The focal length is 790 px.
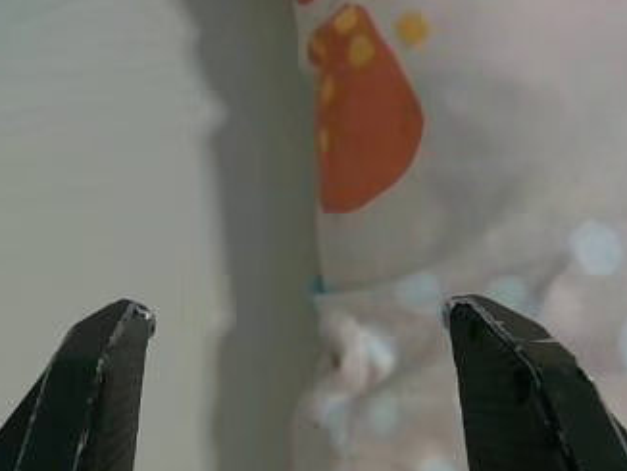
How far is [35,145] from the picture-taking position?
1.208 feet

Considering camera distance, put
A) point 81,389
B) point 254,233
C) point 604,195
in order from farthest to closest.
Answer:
1. point 254,233
2. point 604,195
3. point 81,389

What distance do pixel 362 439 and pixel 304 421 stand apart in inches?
0.93

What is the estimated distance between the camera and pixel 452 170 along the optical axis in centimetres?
21.4

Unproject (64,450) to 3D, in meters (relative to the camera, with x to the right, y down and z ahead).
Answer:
(-0.024, 0.021, 0.075)

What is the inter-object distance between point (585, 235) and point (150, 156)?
22.4 cm

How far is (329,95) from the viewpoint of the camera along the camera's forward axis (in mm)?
252

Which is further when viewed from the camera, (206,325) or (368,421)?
(206,325)

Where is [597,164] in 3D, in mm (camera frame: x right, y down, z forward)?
(69, -18, 199)

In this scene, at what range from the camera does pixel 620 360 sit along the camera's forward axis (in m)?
0.19

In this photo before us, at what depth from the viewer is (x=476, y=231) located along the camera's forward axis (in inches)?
8.15

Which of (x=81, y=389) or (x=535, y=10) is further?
(x=535, y=10)

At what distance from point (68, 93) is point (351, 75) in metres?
0.20

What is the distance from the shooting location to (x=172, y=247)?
0.34 meters

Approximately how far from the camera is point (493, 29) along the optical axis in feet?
0.71

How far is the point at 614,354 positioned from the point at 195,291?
7.27 inches

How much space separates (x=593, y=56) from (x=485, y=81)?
27 mm

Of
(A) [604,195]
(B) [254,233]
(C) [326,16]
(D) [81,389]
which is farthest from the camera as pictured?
(B) [254,233]

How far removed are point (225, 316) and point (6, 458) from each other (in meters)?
0.25

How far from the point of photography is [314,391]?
0.23 meters

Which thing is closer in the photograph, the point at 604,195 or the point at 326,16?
the point at 604,195

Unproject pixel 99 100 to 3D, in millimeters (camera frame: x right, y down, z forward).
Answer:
(-107, -67, 382)

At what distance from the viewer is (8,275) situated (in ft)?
1.09
